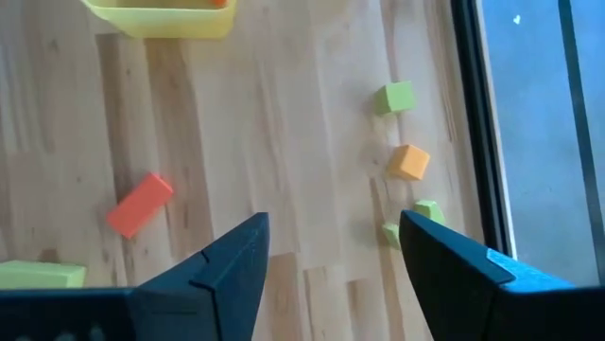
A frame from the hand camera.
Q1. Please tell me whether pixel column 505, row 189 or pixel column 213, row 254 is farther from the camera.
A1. The farther one is pixel column 505, row 189.

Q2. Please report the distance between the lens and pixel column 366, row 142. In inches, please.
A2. The camera is 14.0 inches from pixel column 366, row 142.

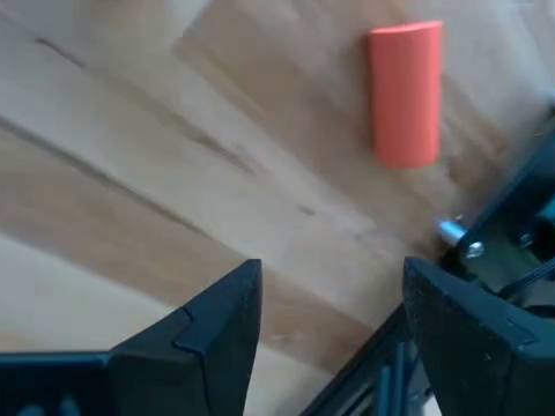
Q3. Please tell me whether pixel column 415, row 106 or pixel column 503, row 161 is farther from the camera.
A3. The farther one is pixel column 503, row 161.

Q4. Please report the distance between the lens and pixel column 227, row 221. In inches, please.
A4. The camera is 7.5 inches from pixel column 227, row 221.

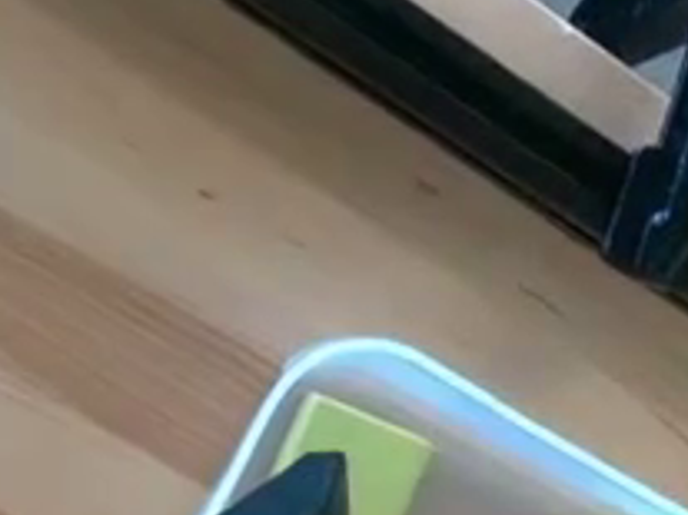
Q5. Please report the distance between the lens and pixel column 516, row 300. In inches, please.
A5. The camera is 10.5 inches from pixel column 516, row 300.

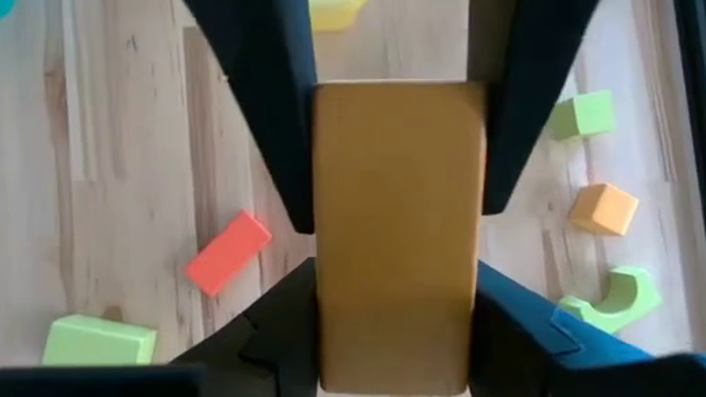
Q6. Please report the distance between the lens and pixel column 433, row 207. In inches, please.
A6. The camera is 3.1 inches from pixel column 433, row 207.

